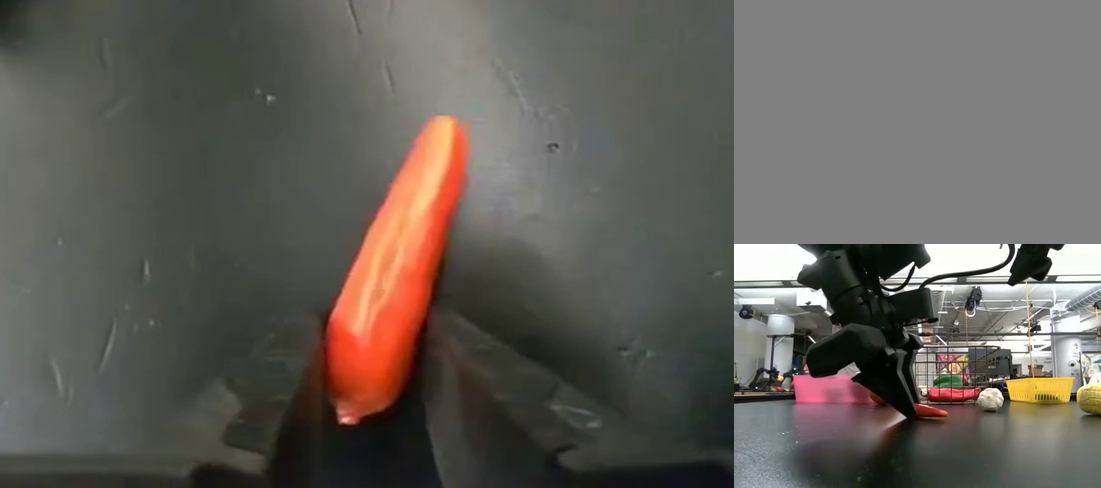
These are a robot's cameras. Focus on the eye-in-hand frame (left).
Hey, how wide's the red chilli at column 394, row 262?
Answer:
1.4 centimetres.
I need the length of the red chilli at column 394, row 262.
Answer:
5.6 centimetres.
